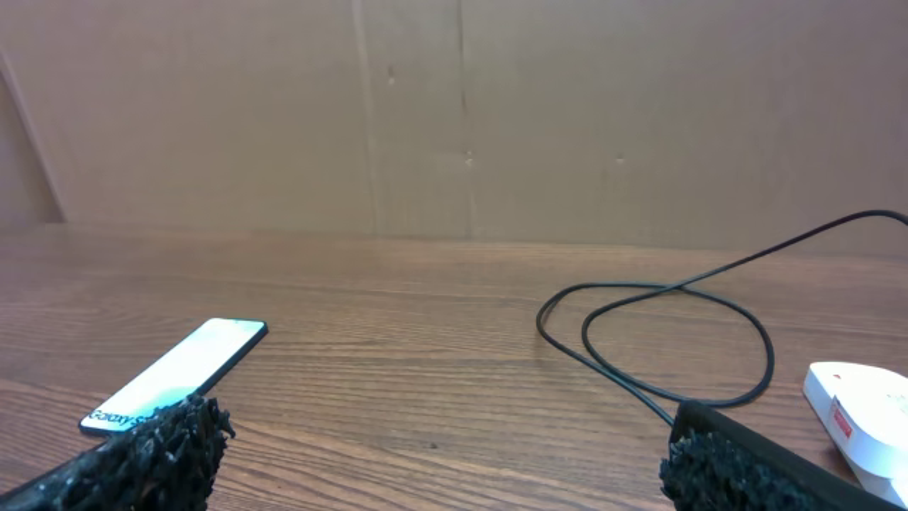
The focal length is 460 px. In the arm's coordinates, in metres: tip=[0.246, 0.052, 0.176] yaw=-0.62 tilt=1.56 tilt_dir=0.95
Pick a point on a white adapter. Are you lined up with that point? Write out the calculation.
White adapter: pixel (871, 426)
Where the gripper would land if lowered vertically: below the picture
Gap right in the picture: about 0.224 m
Gap up in the picture: about 0.118 m
Picture right, in the arm's axes = (cos(yaw), sin(yaw)) = (cos(-0.62), sin(-0.62)) = (0.814, -0.581)
Picture up, in the arm's axes = (-sin(yaw), cos(yaw)) = (0.581, 0.814)
Move = gap right * picture right + gap up * picture up = 0.224 * (0.814, -0.581) + 0.118 * (0.581, 0.814) = (0.251, -0.034) m
New position = tip + move = (0.246, 0.052) + (0.251, -0.034) = (0.497, 0.018) m
Distance to move = sqrt(0.251^2 + (-0.034)^2) = 0.253 m
Lined up (within 0.02 m)? 0.253 >= 0.02, so no
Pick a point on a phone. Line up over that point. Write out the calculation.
Phone: pixel (190, 368)
Where the gripper would land if lowered vertically: below the picture
Gap right in the picture: about -0.253 m
Gap up in the picture: about 0.261 m
Picture right, in the arm's axes = (cos(yaw), sin(yaw)) = (cos(-0.62), sin(-0.62)) = (0.814, -0.581)
Picture up, in the arm's axes = (-sin(yaw), cos(yaw)) = (0.581, 0.814)
Move = gap right * picture right + gap up * picture up = -0.253 * (0.814, -0.581) + 0.261 * (0.581, 0.814) = (-0.054, 0.359) m
New position = tip + move = (0.246, 0.052) + (-0.054, 0.359) = (0.192, 0.411) m
Distance to move = sqrt((-0.054)^2 + 0.359^2) = 0.363 m
Lined up already (within 0.02 m)? 0.363 >= 0.02, so no
